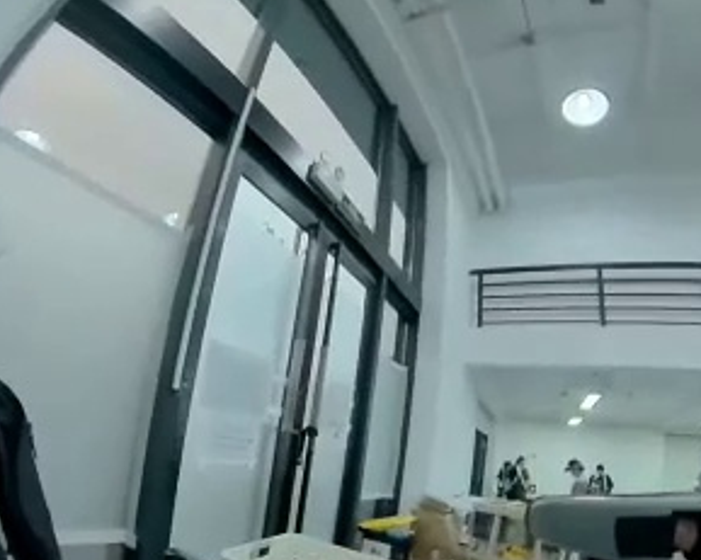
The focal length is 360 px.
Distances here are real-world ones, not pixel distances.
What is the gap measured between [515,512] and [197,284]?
210.7 cm

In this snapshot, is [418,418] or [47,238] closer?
[47,238]

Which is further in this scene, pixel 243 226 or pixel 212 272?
pixel 243 226

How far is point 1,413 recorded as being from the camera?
44.2 cm

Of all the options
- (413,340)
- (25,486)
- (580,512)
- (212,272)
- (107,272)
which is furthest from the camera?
(413,340)

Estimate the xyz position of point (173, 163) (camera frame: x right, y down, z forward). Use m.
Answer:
(-0.736, -0.532, 1.508)

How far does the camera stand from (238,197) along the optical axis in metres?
1.789

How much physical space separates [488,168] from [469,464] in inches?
151.75

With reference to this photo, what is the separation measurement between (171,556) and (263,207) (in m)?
1.759

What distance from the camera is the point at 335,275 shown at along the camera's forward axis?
2.382 meters

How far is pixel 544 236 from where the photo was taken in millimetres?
4747

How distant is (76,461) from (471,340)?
14.244 feet

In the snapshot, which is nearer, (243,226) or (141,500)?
(141,500)

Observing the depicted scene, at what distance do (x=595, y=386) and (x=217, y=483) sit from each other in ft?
15.999

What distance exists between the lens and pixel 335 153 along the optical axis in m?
2.766

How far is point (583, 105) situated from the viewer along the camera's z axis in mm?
3824

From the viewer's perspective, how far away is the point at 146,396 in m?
1.187

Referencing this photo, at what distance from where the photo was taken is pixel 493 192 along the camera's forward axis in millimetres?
5089

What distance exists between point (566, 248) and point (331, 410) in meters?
3.920

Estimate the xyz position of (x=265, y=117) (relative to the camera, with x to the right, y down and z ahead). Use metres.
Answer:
(-0.420, -0.862, 1.910)

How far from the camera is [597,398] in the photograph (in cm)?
458.3

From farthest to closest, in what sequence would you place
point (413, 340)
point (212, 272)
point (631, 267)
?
point (631, 267) > point (413, 340) > point (212, 272)

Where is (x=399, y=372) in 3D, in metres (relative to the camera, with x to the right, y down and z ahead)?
(0.461, 0.835, 3.314)
